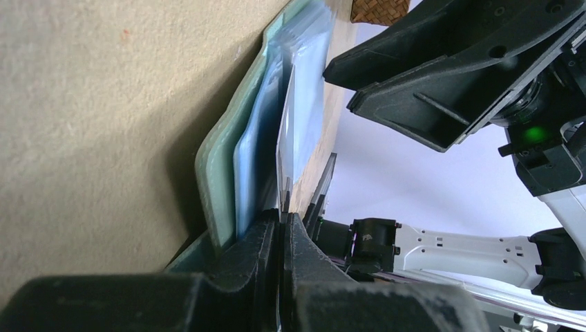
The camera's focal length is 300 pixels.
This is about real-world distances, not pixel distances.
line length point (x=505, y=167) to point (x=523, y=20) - 664 mm
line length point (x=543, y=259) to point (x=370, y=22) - 419 mm
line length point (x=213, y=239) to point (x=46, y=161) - 57 mm
